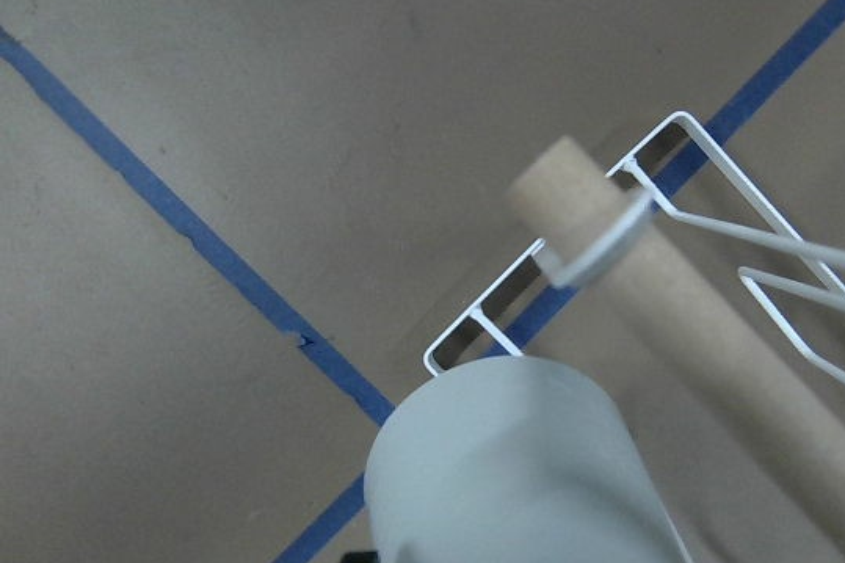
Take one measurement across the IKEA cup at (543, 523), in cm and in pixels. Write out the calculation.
Actual size ~ 7.2 cm
Edge pixels: (370, 523), (671, 523)
Apparent size = 671 - 370 = 301 px
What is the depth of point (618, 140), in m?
0.273
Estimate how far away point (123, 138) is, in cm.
27.7
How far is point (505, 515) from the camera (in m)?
0.142
